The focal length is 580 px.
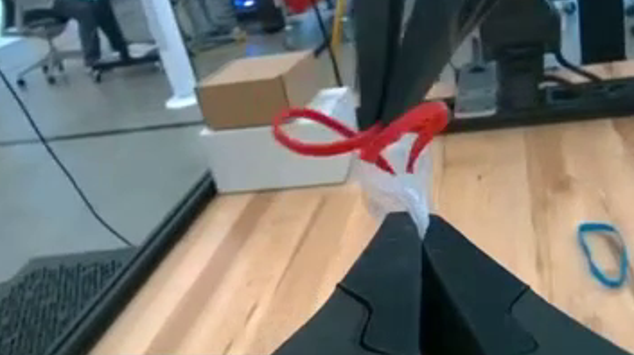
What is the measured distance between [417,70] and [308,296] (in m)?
0.364

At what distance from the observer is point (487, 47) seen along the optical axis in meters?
0.646

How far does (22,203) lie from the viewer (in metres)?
2.923

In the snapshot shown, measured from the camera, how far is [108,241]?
7.751ft

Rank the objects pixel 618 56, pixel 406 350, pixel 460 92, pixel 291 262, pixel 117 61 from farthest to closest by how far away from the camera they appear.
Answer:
pixel 117 61
pixel 618 56
pixel 460 92
pixel 291 262
pixel 406 350

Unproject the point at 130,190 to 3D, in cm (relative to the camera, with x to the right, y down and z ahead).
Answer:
(-84.5, 5.7, 274.5)

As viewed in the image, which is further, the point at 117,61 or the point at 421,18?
the point at 117,61

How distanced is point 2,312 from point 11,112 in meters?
3.935

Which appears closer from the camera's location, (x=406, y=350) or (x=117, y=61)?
(x=406, y=350)

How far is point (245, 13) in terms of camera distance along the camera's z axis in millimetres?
4096

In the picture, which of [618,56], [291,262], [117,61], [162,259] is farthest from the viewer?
[117,61]

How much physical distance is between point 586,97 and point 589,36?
37.6 centimetres

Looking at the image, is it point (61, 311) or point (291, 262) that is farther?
point (61, 311)

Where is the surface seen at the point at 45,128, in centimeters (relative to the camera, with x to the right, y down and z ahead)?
(-170.4, -31.9, 381.0)

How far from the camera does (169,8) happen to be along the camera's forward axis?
331.6cm

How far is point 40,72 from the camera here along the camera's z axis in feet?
16.181

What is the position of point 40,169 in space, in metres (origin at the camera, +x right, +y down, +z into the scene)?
(-1.489, -0.050, 3.278)

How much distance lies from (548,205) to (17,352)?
26.73 inches

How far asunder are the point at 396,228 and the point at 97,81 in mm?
4787

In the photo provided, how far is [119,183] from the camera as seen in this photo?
2840 millimetres

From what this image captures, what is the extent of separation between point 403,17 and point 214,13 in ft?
13.805

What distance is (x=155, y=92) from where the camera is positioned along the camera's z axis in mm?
3948

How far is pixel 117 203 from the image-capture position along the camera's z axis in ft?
8.712
